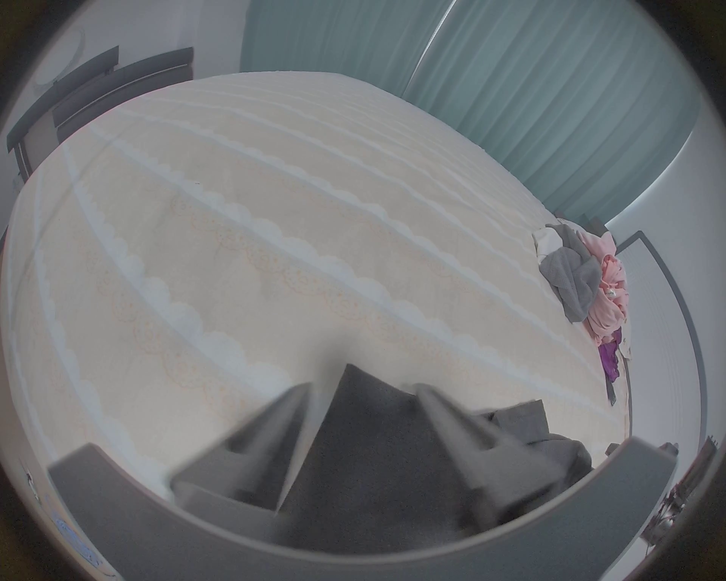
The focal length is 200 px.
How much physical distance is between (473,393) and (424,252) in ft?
0.400

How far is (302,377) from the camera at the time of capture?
92 millimetres

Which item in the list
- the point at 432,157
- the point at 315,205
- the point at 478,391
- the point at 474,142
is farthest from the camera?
the point at 474,142

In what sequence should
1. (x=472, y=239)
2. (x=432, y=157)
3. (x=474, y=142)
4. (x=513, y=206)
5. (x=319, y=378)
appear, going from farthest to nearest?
(x=474, y=142)
(x=513, y=206)
(x=432, y=157)
(x=472, y=239)
(x=319, y=378)

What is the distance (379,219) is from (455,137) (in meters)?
0.780

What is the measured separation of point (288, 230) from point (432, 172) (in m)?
0.260

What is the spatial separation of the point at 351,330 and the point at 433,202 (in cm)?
19.5

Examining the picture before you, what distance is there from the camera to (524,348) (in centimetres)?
16.3

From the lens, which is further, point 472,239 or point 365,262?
point 472,239

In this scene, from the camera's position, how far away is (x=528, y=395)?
13.8 centimetres

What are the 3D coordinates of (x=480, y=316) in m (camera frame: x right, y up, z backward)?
(0.105, -0.023, -0.158)

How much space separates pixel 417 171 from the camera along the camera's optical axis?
25.2cm

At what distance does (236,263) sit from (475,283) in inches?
7.86

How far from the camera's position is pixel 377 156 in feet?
0.765

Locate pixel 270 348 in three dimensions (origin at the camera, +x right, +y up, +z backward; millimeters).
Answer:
(-48, -30, -93)

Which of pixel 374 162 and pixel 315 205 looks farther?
pixel 374 162

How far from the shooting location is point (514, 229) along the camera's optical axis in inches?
12.02

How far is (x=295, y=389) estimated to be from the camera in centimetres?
8.8

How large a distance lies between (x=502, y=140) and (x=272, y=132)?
1.436 m

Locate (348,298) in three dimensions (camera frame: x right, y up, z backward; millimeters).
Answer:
(-9, -5, -122)

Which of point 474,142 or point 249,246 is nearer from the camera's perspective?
point 249,246

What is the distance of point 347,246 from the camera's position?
0.462ft

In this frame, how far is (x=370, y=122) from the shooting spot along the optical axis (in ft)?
1.013
